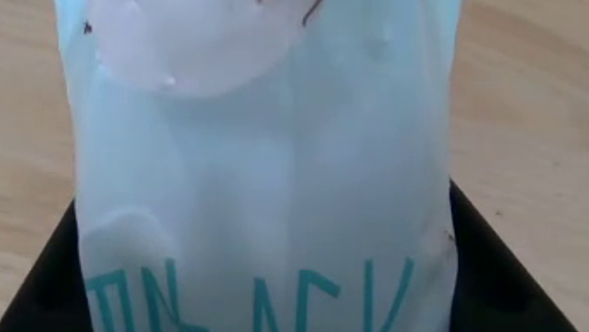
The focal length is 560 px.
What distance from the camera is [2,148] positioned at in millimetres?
210

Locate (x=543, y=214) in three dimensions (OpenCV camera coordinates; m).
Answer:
(0.098, 0.019, 0.240)

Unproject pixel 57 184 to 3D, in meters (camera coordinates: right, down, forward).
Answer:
(-0.092, 0.007, 0.209)

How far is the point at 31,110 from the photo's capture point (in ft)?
0.710

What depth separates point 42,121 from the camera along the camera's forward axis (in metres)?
0.216

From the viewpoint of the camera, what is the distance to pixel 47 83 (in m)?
0.221

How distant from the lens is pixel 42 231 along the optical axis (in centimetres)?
20.2

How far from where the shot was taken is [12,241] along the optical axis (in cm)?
20.0

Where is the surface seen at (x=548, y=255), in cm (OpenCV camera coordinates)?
(9.8, 3.5, 23.6)

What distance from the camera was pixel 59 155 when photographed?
21.3 cm

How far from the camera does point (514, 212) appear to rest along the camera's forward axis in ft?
0.776

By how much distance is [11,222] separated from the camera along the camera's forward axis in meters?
0.202
